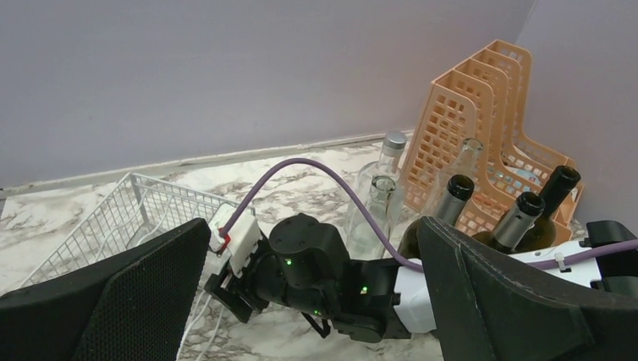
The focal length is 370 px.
Less than 40 centimetres between the lens and the spot at 17,177?
Answer:
No.
Less than 40 centimetres between the lens and the spot at 422,170?
Answer:
No.
Less than 30 centimetres between the lens and the spot at 22,93?
Answer:
No.
Less than 30 centimetres between the lens and the spot at 63,159?
Answer:
No.
